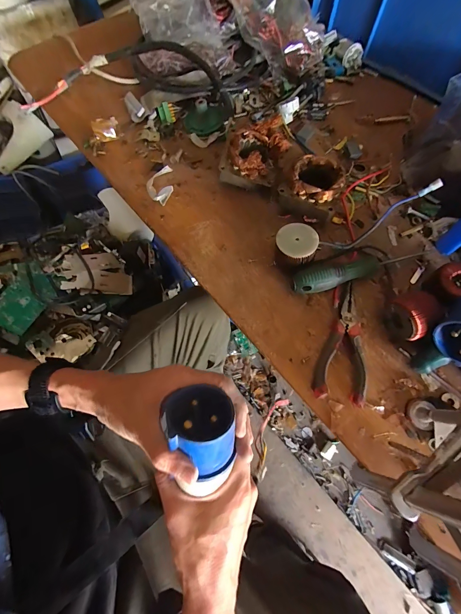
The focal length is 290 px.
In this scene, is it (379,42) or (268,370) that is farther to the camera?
(268,370)

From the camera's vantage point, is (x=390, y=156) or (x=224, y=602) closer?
(x=224, y=602)

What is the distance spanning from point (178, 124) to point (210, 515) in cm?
55.6

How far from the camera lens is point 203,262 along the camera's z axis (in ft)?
1.29

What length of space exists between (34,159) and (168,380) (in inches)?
44.79

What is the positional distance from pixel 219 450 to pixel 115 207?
29.91 inches

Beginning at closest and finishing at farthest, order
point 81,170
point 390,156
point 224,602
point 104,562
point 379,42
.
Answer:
point 224,602 → point 104,562 → point 390,156 → point 379,42 → point 81,170

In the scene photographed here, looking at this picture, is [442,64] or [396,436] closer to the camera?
[396,436]

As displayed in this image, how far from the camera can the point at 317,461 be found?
3.084 ft

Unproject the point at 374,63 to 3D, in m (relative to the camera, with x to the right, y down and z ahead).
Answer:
(0.277, -0.469, 0.551)

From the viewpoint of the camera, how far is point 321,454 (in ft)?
3.11

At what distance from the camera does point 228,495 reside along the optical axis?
252mm

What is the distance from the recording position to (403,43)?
51.0cm

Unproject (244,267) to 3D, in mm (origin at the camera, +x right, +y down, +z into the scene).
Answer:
(19, -54, 390)

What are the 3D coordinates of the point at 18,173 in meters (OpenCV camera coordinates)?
(-0.686, -0.432, 0.926)

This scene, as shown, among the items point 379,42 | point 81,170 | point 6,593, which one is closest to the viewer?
point 6,593

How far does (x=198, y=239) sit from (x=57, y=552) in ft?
1.34

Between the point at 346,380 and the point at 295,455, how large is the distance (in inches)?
28.97

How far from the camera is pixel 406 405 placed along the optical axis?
31.9cm

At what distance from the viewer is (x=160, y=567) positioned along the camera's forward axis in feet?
1.18

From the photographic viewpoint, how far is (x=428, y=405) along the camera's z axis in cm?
30.7

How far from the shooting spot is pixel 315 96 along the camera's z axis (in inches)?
19.34

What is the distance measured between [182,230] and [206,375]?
0.23 metres
